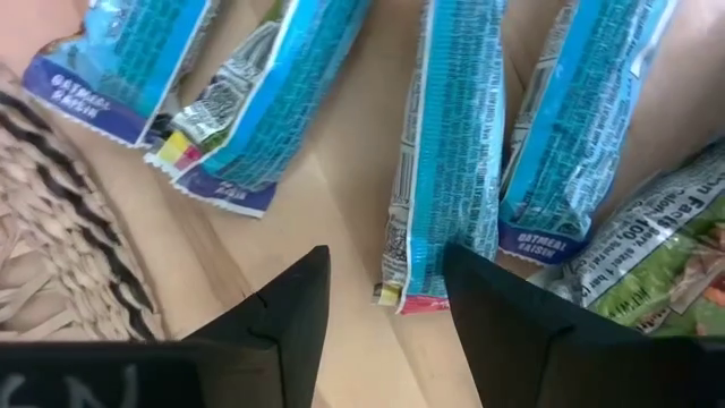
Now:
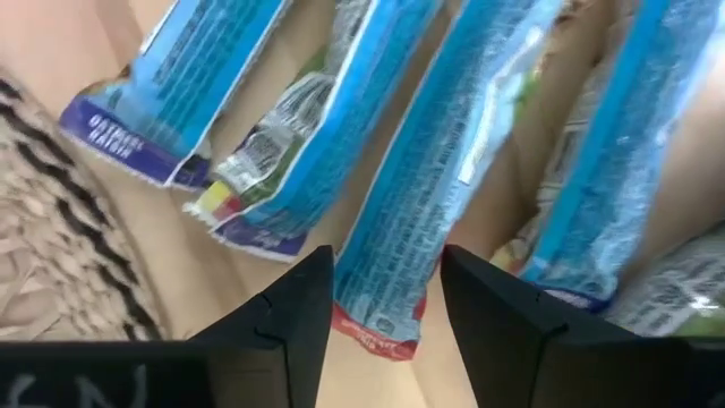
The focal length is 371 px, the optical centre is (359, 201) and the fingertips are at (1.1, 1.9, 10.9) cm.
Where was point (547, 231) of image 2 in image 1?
[518, 172]
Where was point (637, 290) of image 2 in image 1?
[606, 228]
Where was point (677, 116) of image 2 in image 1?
[654, 42]
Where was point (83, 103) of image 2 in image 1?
[43, 63]
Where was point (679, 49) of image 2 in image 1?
out of view
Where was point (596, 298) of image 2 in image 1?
[572, 240]
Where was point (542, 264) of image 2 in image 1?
[514, 207]
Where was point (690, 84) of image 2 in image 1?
[666, 6]
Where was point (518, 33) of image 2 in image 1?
out of view
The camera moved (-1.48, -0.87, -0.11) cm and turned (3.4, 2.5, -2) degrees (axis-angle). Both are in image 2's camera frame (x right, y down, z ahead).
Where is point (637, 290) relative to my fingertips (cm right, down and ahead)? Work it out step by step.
Match in image 1: (606, 228)
Lens distortion: small
Corrected for the turn = (606, 228) rotated by (-3.4, -2.5, 2) degrees = (583, 257)
Shift in x = 583 − 637 = -54 px
Pixels from centre = 583 − 359 = 224 px
Depth = (focal length × move right − pixels from centre × move ahead) ÷ shift = (371 × (-1.48) − 224 × (-0.11)) ÷ (-54) = (-549.08 − (-24.64)) ÷ (-54) = -524.44 ÷ (-54) = 9.7 cm
Right of the camera ≈ 7.4 cm
Down from the camera ≈ 2.4 cm
Offset = (right, down, depth) − fingertips = (7.4, 2.4, 9.7) − (1.1, 1.9, 10.9) = (6.3, 0.5, -1.2) cm
If I closed now, would that point be between the fingertips? no
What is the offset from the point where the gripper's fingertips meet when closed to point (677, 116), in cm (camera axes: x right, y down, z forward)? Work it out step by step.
Match in image 1: (654, 42)
Lens distortion: small
Corrected for the turn = (654, 42) rotated by (-3.4, -2.5, 2) degrees = (627, 82)
Shift in x = 627 − 677 = -50 px
Pixels from centre = 627 − 359 = 268 px
Depth = (focal length × move right − pixels from centre × move ahead) ÷ shift = (371 × (-1.48) − 268 × (-0.11)) ÷ (-50) = (-549.08 − (-29.48)) ÷ (-50) = -519.6 ÷ (-50) = 10.4 cm
Right of the camera ≈ 9.1 cm
Down from the camera ≈ -2.4 cm
Offset = (right, down, depth) − fingertips = (9.1, -2.4, 10.4) − (1.1, 1.9, 10.9) = (8.0, -4.3, -0.5) cm
If I closed now, would that point be between the fingertips? no
